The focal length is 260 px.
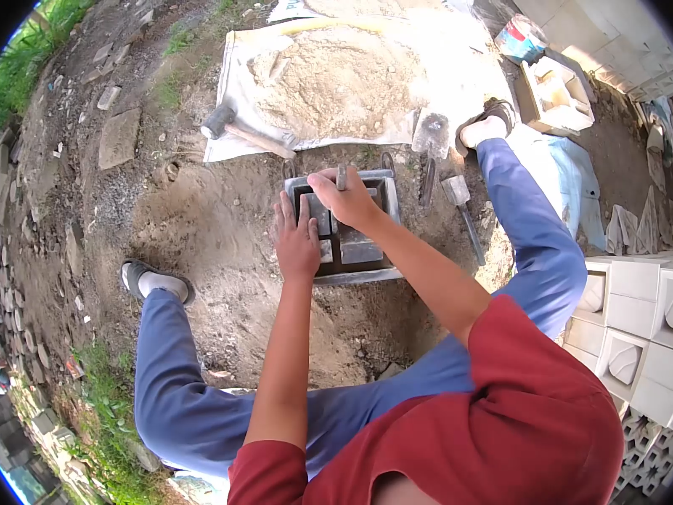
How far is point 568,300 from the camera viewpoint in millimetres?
344

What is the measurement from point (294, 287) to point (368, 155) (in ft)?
1.352

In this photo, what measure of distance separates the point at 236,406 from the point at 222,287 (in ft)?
1.357

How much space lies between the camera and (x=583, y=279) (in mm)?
343

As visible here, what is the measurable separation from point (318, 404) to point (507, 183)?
2.085 feet

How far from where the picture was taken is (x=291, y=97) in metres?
0.634

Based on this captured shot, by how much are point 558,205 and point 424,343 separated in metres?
0.703

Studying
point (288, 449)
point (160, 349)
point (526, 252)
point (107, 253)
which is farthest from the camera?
point (107, 253)

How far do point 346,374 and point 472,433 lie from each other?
0.559 metres

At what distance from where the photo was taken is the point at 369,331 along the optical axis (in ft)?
2.176

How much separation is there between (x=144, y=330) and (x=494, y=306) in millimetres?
639

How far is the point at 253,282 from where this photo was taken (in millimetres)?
687

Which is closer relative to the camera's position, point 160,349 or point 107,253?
point 160,349

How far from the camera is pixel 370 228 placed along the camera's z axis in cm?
38.2

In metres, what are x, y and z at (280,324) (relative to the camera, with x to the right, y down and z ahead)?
(-0.093, 0.119, 0.414)

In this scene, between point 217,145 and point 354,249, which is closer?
point 354,249

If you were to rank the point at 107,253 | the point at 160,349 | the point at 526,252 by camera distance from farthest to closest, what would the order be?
the point at 107,253
the point at 526,252
the point at 160,349

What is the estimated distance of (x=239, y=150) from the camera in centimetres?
64.5

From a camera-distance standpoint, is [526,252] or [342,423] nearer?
[342,423]

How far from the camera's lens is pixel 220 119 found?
59.5cm

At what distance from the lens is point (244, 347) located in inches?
27.16

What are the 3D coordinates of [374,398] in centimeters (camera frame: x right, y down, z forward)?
(7.1, 27.6, 43.4)

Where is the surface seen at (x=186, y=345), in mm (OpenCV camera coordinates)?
(-324, 196, 463)
